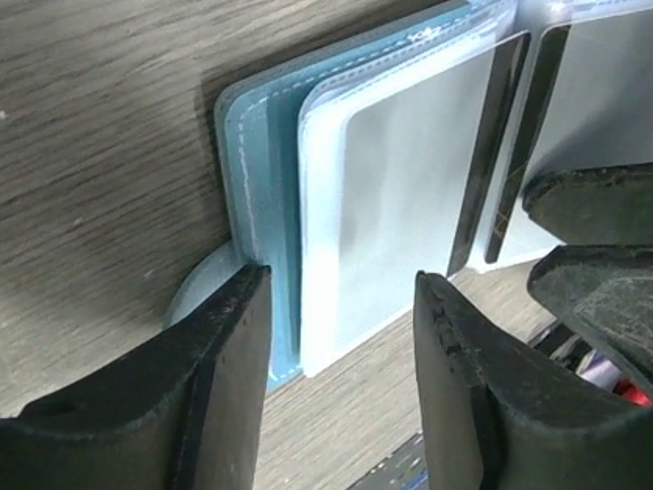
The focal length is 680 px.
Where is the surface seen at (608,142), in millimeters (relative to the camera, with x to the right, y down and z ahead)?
(80, -29, 185)

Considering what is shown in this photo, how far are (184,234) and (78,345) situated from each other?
30 millimetres

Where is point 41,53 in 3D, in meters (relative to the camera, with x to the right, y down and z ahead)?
(-0.040, -0.027, 0.094)

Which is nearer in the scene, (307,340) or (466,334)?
(466,334)

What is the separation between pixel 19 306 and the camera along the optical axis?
0.121 m

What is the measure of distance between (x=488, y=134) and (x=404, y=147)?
29 millimetres

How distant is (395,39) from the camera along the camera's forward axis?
128 millimetres

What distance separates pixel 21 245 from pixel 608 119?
5.74 inches

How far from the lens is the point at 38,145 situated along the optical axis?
10.3cm

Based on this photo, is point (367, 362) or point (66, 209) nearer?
point (66, 209)

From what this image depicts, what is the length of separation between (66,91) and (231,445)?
0.187 feet

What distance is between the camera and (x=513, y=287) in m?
0.294

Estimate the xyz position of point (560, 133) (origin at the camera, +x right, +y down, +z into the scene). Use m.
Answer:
(0.062, -0.029, 0.173)

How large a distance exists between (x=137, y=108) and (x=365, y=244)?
69 millimetres

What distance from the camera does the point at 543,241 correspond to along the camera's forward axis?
208 mm

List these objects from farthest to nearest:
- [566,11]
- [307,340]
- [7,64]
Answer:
[307,340]
[566,11]
[7,64]

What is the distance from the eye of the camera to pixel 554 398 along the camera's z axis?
7.5 cm

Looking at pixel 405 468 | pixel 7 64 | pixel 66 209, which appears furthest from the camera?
pixel 405 468

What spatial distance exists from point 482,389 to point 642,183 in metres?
0.121

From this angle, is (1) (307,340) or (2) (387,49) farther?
(1) (307,340)

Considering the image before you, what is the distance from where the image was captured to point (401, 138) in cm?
14.2

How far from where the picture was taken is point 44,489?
48 millimetres

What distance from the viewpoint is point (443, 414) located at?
0.095 m
